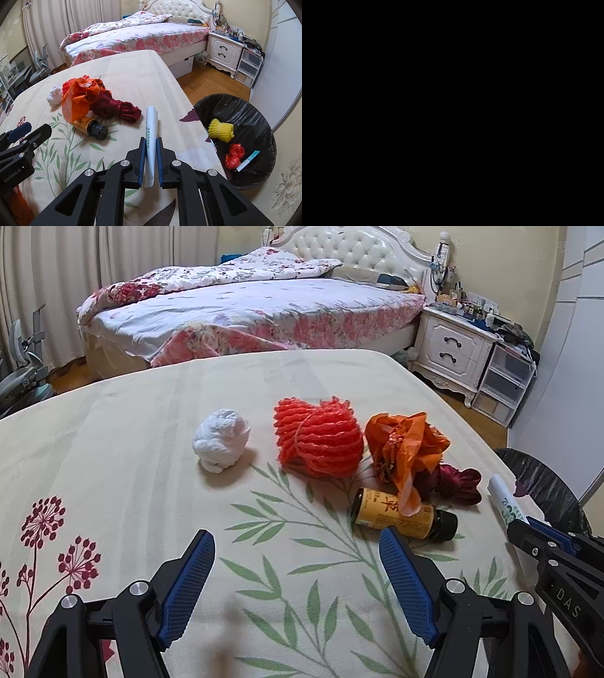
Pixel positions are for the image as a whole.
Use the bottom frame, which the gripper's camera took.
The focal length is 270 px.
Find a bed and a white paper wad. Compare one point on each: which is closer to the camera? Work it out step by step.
Bed: pixel (258, 306), depth ≈ 65.5 cm
White paper wad: pixel (221, 440), depth ≈ 18.3 cm
Comparison: 18.3 < 65.5
Closer to the camera: white paper wad
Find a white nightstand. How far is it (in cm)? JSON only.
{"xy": [455, 346], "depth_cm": 142.0}
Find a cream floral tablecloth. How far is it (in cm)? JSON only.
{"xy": [117, 477], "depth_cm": 18.5}
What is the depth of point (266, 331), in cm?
63.8
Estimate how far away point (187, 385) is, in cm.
29.0
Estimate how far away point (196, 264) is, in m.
2.238
